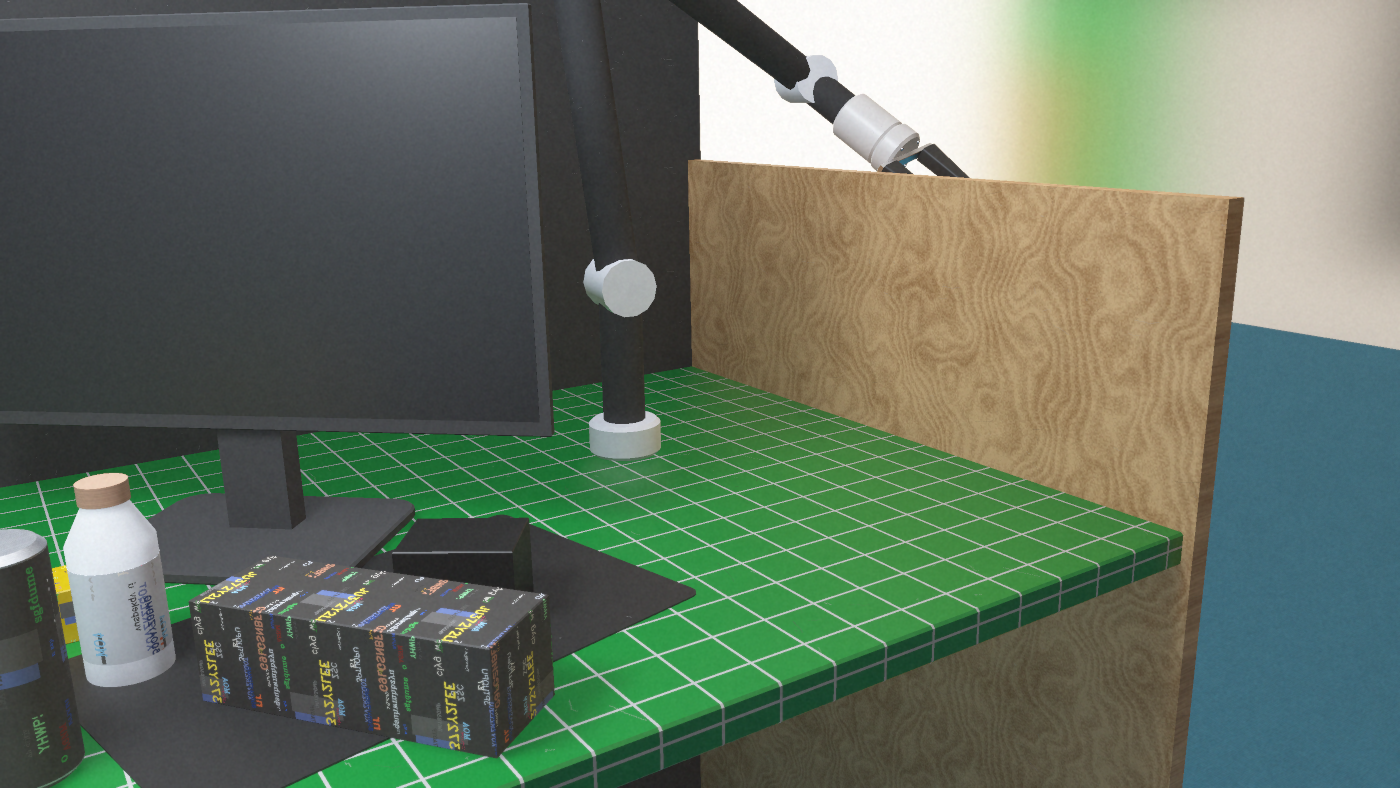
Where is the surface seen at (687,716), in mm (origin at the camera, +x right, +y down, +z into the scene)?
(-7, 189, 662)

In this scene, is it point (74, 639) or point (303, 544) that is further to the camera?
point (303, 544)

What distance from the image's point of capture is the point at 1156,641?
955mm

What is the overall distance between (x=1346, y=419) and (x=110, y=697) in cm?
373.9

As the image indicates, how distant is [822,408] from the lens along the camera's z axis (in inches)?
50.50

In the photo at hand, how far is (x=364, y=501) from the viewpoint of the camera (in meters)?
0.991

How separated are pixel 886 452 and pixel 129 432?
29.91 inches

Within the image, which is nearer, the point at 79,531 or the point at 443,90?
the point at 79,531

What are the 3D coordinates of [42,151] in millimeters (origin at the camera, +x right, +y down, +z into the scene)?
(-502, -185, 862)

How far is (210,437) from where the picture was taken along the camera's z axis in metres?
1.176

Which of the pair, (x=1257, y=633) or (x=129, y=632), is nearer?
(x=129, y=632)

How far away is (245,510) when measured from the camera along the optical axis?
0.931m

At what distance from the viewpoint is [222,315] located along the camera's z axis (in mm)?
877

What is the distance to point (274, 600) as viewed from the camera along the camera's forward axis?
0.665 metres

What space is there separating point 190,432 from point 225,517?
24.8 centimetres

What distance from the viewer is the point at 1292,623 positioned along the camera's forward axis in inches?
87.91

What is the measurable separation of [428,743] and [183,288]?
444 mm
